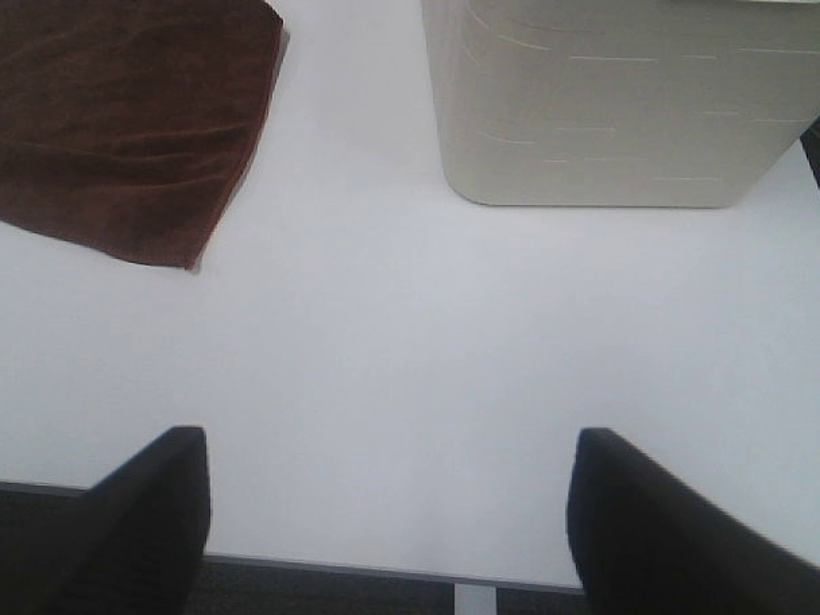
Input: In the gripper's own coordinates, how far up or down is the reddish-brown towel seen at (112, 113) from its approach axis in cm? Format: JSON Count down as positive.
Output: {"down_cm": -2.5}
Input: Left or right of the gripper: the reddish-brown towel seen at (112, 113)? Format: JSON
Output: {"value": "left"}
